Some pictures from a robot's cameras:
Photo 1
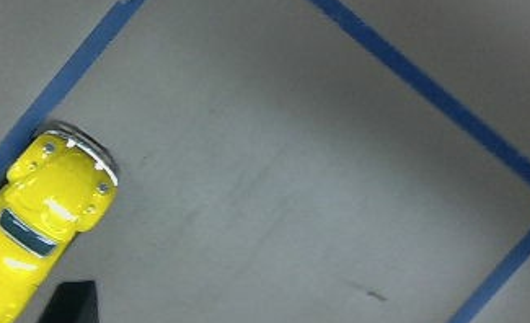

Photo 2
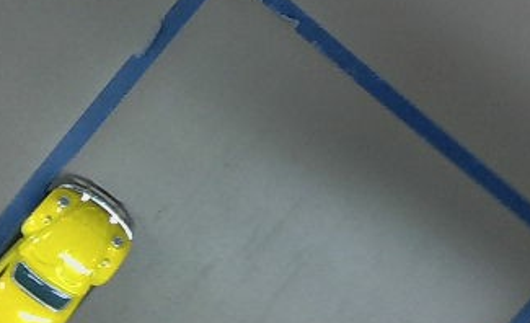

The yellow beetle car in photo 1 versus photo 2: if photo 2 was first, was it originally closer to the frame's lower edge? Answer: yes
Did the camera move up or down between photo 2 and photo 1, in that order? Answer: down
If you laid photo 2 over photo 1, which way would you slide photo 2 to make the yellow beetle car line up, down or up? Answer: up
